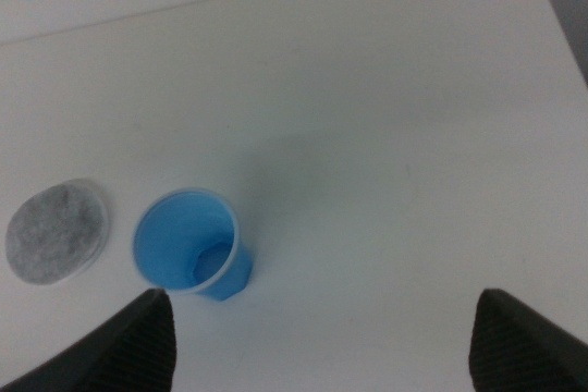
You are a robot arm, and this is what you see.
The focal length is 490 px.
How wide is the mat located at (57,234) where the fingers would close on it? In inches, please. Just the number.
3.6
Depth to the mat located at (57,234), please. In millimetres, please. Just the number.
414
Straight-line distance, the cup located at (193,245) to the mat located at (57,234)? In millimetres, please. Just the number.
132
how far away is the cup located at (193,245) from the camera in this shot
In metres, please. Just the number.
0.365
